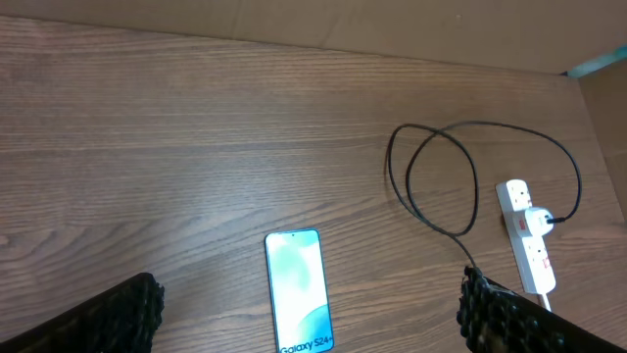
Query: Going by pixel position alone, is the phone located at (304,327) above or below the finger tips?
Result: below
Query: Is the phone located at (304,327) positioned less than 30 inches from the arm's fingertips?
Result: yes
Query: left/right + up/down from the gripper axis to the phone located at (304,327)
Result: 0.5 inches to the left and 11.1 inches down
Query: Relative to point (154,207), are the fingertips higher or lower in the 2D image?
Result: lower
